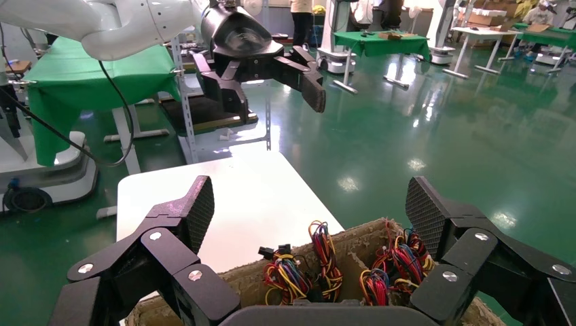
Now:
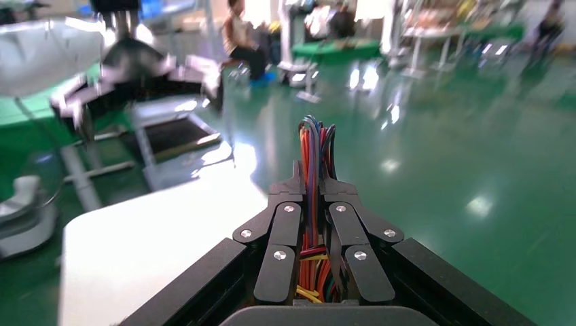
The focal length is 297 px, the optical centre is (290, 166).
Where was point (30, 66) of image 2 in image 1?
[123, 32]
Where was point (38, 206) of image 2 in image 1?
[84, 160]
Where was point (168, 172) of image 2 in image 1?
[205, 144]
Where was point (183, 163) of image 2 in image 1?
[220, 137]
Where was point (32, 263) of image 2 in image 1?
[74, 212]
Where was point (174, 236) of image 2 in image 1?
[219, 206]
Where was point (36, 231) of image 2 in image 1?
[80, 183]
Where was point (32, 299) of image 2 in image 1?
[74, 245]
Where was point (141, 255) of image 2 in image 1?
hidden
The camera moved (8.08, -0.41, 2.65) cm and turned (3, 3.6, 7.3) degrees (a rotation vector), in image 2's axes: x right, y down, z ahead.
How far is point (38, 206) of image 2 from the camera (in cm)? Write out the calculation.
Match in image 1: (84, 160)
Lens distortion: small
With the camera's turn undone = (84, 160) rotated by (-3, -3.6, -7.3) degrees = (56, 204)
Shift in x = 56 − 38 = 18 px
Pixels from centre = 56 − 290 = -234 px
Depth = (focal length × move right − pixels from centre × move ahead) / shift = (297 × 8.08 − (-234) × 2.65) / 18 = (2399.76 − (-620.1)) / 18 = 3019.86 / 18 = 167.8 cm
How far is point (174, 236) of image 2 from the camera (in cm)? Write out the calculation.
Match in image 1: (219, 206)
Lens distortion: small
With the camera's turn undone = (219, 206) rotated by (-3, -3.6, -7.3) degrees = (205, 233)
Shift in x = 205 − 174 = 31 px
Pixels from centre = 205 − 290 = -85 px
Depth = (focal length × move right − pixels from centre × move ahead) / shift = (297 × 8.08 − (-85) × 2.65) / 31 = (2399.76 − (-225.25)) / 31 = 2625.01 / 31 = 84.7 cm
